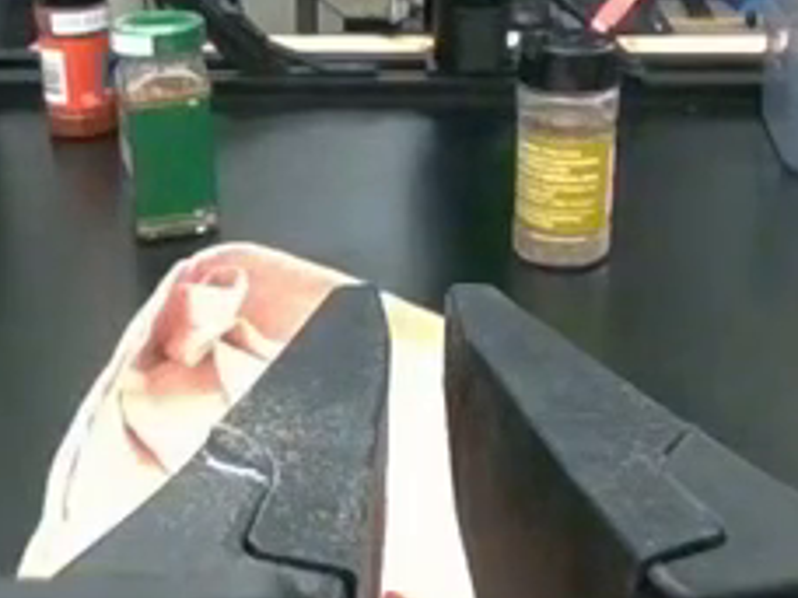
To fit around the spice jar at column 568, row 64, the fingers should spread 4.2 cm.
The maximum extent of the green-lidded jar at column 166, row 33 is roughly 11.3 cm.
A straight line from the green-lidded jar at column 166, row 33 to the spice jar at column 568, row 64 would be 18.8 cm long.
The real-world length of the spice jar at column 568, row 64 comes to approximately 10.7 cm.
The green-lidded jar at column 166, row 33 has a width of 4.2 cm.
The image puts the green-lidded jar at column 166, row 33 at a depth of 54.2 cm.
